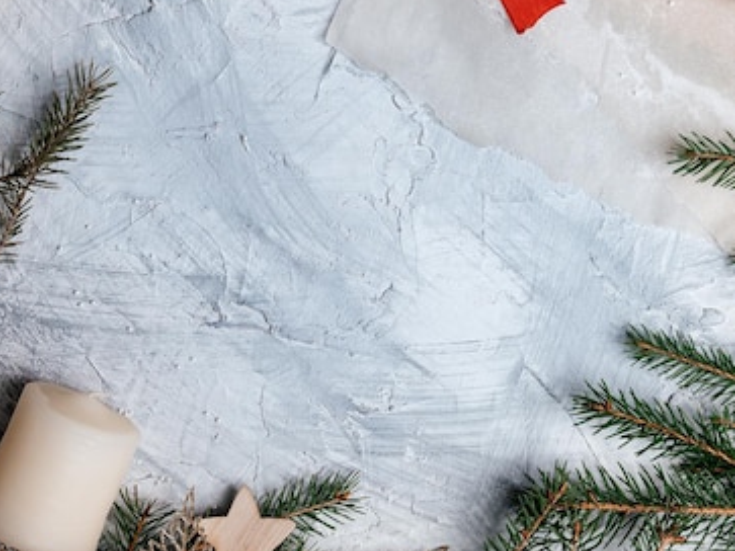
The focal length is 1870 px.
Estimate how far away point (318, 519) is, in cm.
83.6
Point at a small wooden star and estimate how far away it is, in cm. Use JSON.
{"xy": [246, 539], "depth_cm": 82.1}
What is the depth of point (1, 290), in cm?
83.4
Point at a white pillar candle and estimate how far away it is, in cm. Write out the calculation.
Position in the image: (55, 475)
Endpoints: (21, 549), (90, 396)
Span in the image = sqrt((90 - 21)^2 + (549 - 396)^2) = 168 px
Physical span: about 7.0 cm
Depth = focal length * physical span / span in the image = 1870 * 7.0 / 168 = 77.9 cm
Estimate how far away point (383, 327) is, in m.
0.836
